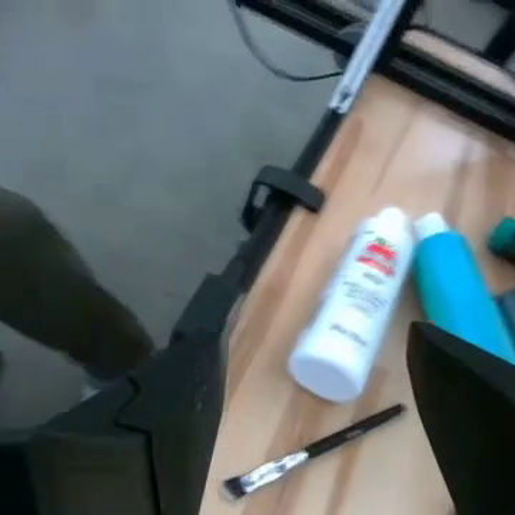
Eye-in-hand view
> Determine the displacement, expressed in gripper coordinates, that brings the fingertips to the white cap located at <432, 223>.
right 11.7 centimetres, down 4.9 centimetres, forward 26.6 centimetres
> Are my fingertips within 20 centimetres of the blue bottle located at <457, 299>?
no
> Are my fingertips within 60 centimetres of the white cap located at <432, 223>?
yes
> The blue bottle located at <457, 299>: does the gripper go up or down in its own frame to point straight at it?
down
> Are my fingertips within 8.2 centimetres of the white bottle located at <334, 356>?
no
